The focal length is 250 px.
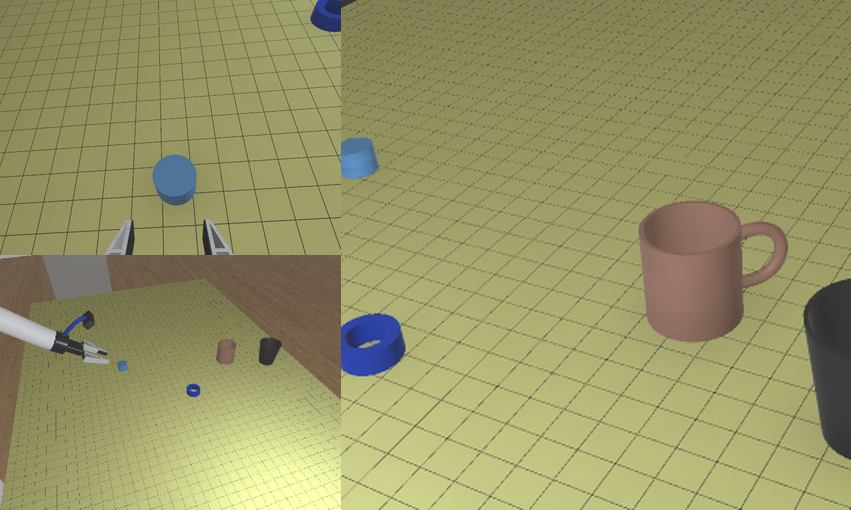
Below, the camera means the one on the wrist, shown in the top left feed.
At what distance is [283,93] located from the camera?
283 mm

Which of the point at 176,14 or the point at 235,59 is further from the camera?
the point at 176,14

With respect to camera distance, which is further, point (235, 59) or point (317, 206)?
point (235, 59)

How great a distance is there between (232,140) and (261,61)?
0.122 m

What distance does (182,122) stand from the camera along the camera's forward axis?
0.891 ft

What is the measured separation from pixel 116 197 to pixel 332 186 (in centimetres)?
19.5

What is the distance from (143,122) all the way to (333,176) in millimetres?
192

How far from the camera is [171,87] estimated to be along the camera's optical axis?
0.300 meters

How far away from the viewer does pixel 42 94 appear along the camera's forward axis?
12.16 inches

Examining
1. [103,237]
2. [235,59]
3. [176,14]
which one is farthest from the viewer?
[176,14]

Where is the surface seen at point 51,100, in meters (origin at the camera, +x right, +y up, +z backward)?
(-0.143, 0.033, -0.303)

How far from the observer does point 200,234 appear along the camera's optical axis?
211 millimetres

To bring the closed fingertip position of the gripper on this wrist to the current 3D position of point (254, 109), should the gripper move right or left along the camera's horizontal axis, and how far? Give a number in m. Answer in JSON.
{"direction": "right", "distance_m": 0.092}

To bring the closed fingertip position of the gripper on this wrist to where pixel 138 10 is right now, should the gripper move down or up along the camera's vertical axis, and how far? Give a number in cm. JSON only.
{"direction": "up", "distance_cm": 24.4}

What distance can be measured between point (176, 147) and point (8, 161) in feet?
0.580

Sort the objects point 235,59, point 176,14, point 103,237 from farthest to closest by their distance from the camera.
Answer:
point 176,14, point 235,59, point 103,237

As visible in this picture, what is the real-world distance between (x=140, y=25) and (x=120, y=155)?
0.211m

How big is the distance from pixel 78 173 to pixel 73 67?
153mm

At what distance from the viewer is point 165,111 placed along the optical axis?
28.1 centimetres

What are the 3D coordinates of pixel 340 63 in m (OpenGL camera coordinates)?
(0.203, 0.077, -0.300)

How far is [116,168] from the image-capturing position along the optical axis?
0.817 feet

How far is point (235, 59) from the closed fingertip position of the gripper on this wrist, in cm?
23.5

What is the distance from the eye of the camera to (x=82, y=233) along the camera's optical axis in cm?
21.9

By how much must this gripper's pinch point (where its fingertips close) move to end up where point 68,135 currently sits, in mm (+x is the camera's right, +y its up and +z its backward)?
(-111, 55, -118)

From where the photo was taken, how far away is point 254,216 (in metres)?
0.216

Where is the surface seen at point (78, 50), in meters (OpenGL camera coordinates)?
(-0.128, 0.108, -0.348)
